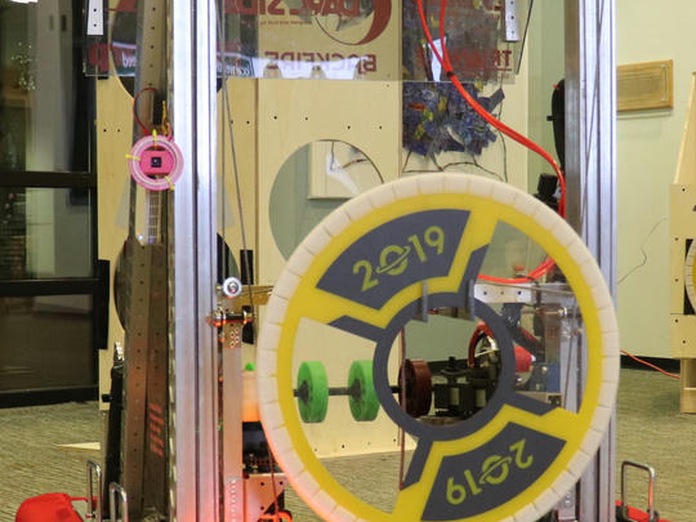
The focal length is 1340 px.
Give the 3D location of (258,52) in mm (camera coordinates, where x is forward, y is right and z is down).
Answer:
(2051, -136, -316)

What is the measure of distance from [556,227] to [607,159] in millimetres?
208

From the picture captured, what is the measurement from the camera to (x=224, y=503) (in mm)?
1885

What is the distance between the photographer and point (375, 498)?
1811mm

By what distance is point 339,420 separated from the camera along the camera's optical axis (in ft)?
7.30

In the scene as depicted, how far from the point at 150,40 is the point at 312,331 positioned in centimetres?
48

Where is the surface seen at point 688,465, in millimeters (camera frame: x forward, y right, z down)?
(3635, 930, 559)

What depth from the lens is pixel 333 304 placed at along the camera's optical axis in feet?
5.77

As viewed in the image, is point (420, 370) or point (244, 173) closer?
point (420, 370)

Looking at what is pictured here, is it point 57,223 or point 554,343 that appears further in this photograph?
point 57,223

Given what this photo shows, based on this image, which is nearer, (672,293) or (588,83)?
(588,83)

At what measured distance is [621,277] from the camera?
6522mm

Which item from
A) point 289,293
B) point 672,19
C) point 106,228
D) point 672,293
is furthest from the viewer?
point 672,19

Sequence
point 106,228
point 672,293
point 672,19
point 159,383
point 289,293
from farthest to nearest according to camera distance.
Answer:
point 672,19, point 672,293, point 106,228, point 159,383, point 289,293

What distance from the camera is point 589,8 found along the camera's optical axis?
1977 millimetres

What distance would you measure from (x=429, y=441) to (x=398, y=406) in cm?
6

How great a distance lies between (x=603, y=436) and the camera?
73.7 inches

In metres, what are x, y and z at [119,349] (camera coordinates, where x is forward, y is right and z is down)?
(2.29, -0.39, 0.15)

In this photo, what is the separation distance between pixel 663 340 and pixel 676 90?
117 cm

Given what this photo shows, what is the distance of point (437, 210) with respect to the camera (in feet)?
5.80

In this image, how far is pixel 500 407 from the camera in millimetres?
1803

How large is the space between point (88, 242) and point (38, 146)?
44cm
